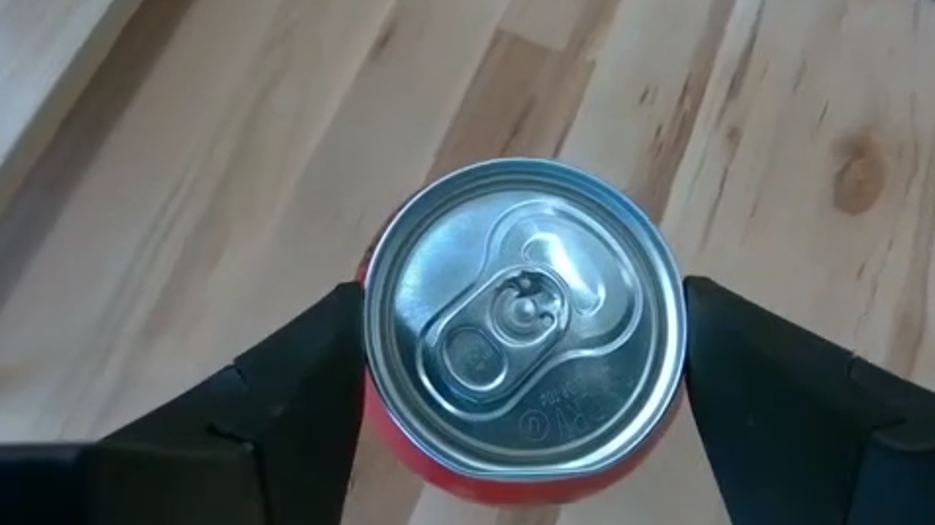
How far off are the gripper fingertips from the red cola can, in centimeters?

0.6cm

